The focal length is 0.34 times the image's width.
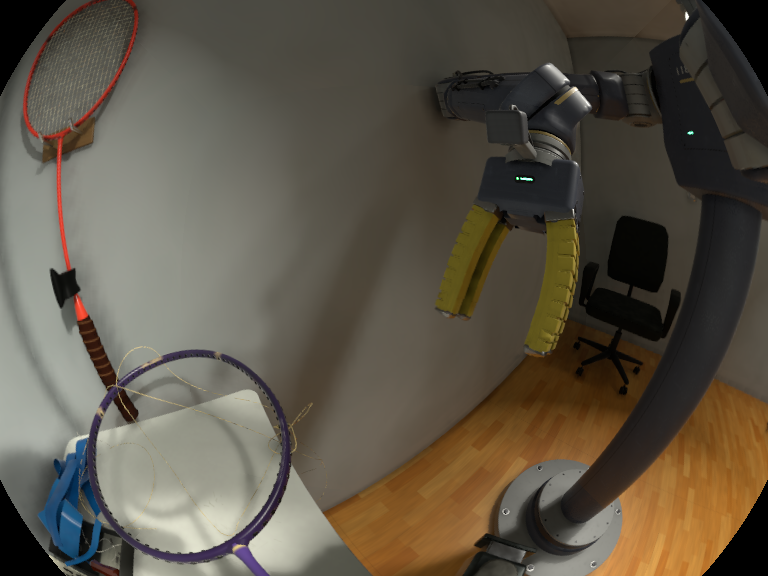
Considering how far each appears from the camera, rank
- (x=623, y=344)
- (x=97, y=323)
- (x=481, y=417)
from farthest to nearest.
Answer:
1. (x=623, y=344)
2. (x=481, y=417)
3. (x=97, y=323)

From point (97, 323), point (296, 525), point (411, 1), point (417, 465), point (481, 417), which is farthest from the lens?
point (481, 417)

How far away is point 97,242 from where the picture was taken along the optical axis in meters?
0.191

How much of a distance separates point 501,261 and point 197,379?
932 mm

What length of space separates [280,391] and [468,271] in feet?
1.370

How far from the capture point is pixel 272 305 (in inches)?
15.68

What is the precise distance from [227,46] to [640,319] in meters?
1.883

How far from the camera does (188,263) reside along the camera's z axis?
0.295 metres

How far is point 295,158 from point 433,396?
80.1 cm

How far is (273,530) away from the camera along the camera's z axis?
0.156m

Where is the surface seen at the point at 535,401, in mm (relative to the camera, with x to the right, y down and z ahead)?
(805, 603, 1120)

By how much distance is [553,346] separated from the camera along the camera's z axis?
0.176m

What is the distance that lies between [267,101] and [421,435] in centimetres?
107.2

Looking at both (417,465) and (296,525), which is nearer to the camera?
(296,525)

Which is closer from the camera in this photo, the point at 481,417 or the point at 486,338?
the point at 486,338

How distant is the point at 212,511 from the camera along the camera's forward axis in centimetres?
15.7

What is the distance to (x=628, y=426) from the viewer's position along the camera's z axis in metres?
0.346

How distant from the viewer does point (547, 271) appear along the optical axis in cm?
16.5

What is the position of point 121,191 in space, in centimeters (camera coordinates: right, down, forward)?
(-35.1, -12.9, 19.9)

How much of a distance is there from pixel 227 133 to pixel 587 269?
171.4cm

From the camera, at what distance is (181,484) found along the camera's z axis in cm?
17.3

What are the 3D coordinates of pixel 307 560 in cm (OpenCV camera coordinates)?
(-6.9, 24.6, 13.2)
